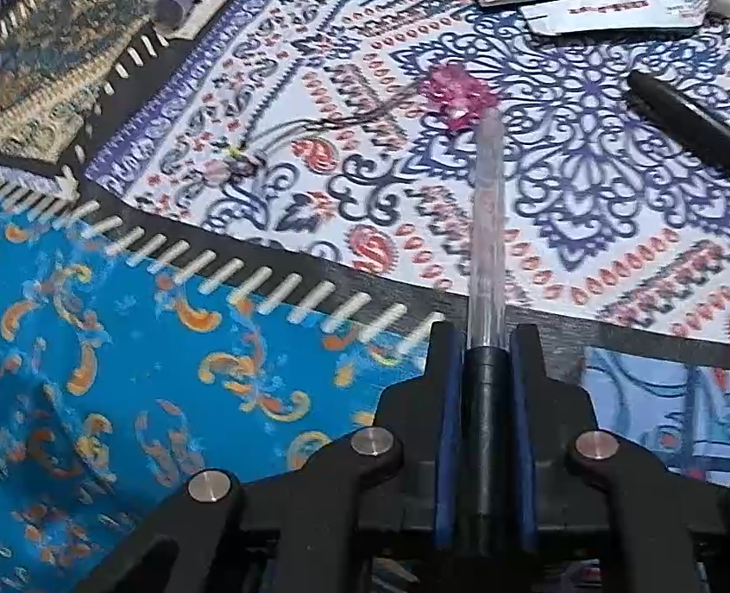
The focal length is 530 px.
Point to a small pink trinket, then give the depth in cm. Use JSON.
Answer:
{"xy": [459, 92], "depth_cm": 16.5}

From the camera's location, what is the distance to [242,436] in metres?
0.129

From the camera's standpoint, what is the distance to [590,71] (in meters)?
0.165

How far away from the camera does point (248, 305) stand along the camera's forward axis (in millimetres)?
144

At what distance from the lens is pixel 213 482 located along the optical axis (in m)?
0.078

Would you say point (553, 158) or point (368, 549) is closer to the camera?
point (368, 549)

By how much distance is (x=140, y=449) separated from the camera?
133mm

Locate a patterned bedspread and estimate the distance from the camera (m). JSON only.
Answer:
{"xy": [159, 343], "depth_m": 0.144}

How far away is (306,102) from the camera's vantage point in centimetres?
17.7

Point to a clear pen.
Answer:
(487,205)

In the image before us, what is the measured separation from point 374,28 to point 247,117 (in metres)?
0.064

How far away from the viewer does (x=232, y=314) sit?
144 millimetres

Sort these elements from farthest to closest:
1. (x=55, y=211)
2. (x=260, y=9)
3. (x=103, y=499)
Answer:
(x=260, y=9) → (x=55, y=211) → (x=103, y=499)

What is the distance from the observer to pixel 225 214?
159 millimetres

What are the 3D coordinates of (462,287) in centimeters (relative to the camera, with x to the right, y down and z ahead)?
(2.5, -0.2, 13.7)

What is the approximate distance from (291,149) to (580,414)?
0.121m

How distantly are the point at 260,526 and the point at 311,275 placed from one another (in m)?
0.081

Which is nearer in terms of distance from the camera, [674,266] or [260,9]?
[674,266]

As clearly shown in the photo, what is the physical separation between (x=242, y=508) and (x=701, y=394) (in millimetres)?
109

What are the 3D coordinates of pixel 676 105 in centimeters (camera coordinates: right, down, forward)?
(10.2, -6.2, 14.5)
